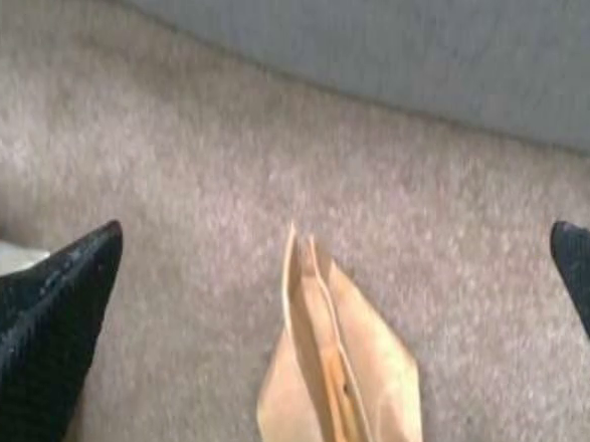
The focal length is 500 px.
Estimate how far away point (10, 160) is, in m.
0.360
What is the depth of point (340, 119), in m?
0.351
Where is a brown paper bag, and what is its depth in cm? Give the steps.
Pixel: (340, 420)
Opposite edges: (258, 402), (417, 382)
Span in pixels = sqrt((417 - 258)^2 + (402 - 382)^2) = 160 px
Real span ≈ 9.9 cm
Distance from the camera = focal length * real span / span in pixels = 500 * 9.9 / 160 = 30.9 cm
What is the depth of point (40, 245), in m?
0.340
